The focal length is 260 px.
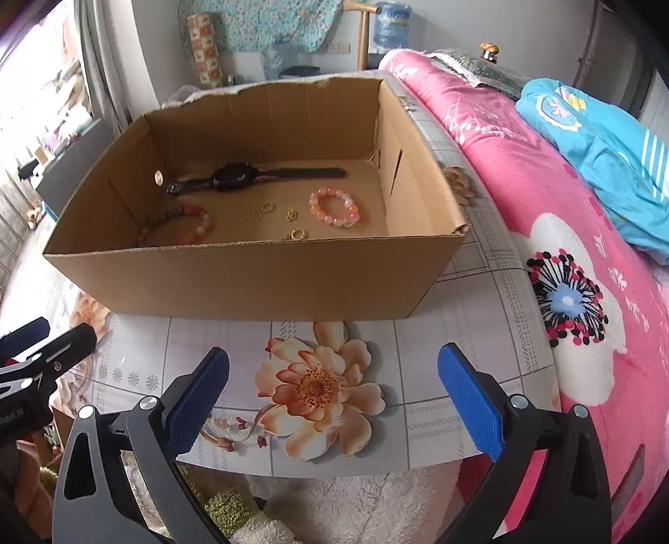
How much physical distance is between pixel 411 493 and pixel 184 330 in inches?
9.79

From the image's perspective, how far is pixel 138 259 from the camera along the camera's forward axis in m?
0.113

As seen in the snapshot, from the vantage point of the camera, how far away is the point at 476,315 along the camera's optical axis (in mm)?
193

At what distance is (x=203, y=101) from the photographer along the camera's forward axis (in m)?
0.222

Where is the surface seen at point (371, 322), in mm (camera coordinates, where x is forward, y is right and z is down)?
(206, 30, 41)

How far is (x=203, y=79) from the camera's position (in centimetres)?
135.2

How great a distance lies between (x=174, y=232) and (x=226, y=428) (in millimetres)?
213

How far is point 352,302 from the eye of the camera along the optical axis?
16.8 cm

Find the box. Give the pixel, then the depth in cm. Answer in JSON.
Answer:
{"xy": [249, 273], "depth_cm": 12.9}

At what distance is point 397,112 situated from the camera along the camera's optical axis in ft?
0.615

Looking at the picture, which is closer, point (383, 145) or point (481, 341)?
point (481, 341)

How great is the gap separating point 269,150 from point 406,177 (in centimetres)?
19.3

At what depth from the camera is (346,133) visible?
0.279 metres

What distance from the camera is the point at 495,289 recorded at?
0.199 m

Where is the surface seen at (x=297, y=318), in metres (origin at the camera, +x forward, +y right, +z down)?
(0.196, -0.028, 0.035)

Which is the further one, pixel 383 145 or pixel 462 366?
pixel 383 145

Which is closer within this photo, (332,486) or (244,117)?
(332,486)

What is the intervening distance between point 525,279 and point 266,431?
0.265m
